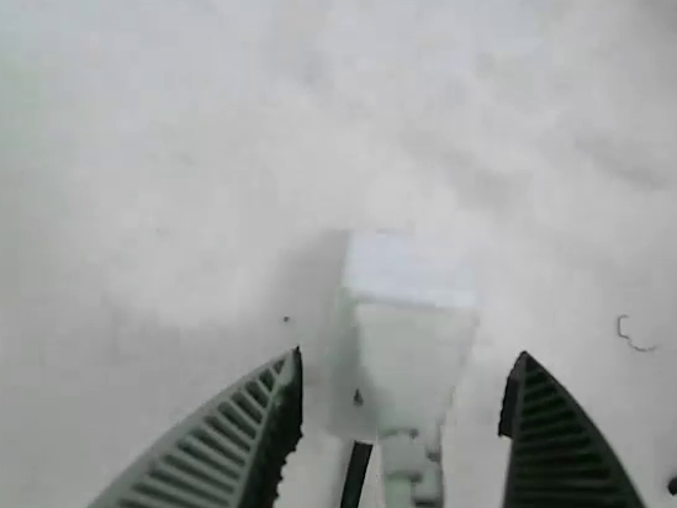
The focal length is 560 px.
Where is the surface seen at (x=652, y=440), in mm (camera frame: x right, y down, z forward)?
(87, 52, 157)

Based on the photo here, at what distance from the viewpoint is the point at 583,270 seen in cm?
13.1

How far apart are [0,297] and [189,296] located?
45 millimetres

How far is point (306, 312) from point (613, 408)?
87mm

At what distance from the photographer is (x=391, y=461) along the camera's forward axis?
3.89 inches

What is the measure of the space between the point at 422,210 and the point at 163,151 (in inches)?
2.30

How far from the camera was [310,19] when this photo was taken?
0.110 m

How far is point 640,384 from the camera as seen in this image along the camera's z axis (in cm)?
14.7

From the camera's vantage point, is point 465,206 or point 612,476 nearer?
point 612,476

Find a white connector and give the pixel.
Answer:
(407, 299)

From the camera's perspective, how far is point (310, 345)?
0.469ft

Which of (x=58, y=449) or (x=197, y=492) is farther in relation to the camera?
(x=58, y=449)

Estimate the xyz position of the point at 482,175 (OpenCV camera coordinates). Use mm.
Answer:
(32, -17, 124)

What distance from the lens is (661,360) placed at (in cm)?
14.3

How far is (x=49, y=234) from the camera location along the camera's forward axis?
0.126 m

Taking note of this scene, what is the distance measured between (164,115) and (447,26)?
6.0 cm

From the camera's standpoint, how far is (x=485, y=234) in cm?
12.9
